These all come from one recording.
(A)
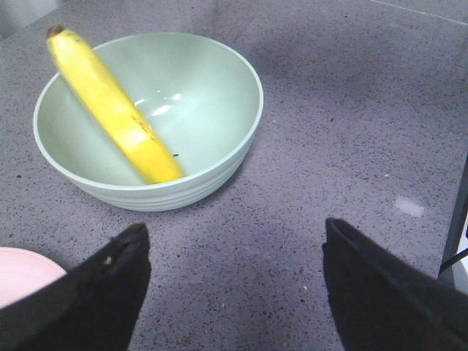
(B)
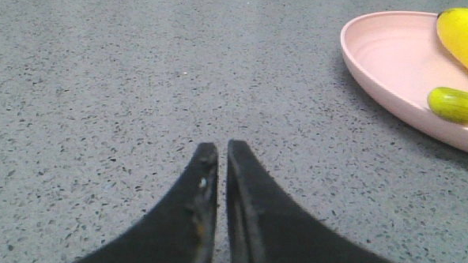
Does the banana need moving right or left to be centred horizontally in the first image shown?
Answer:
right
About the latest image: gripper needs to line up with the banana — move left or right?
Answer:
right
